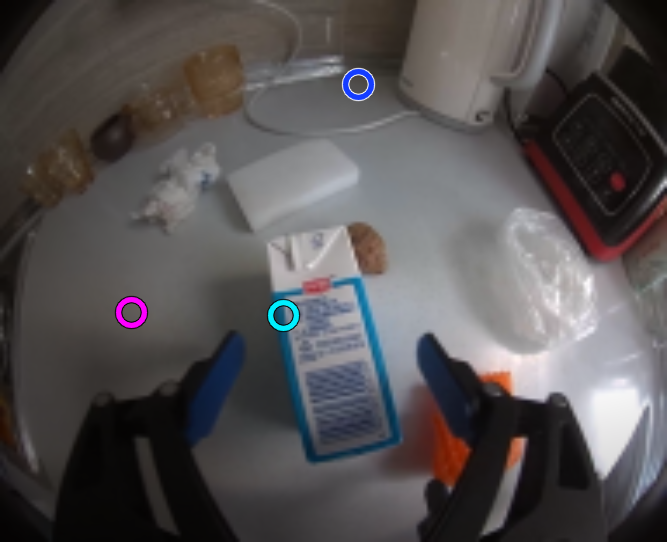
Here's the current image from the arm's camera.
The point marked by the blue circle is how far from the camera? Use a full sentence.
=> The point marked by the blue circle lies at roughly 0.31 m from the camera.
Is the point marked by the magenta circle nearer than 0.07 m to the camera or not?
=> nope
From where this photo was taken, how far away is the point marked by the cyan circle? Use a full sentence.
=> The distance from the camera to the point marked by the cyan circle comes out to 0.11 m.
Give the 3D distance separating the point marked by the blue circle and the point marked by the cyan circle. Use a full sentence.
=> Taking depth into account, the point marked by the blue circle and the point marked by the cyan circle are 0.37 m apart.
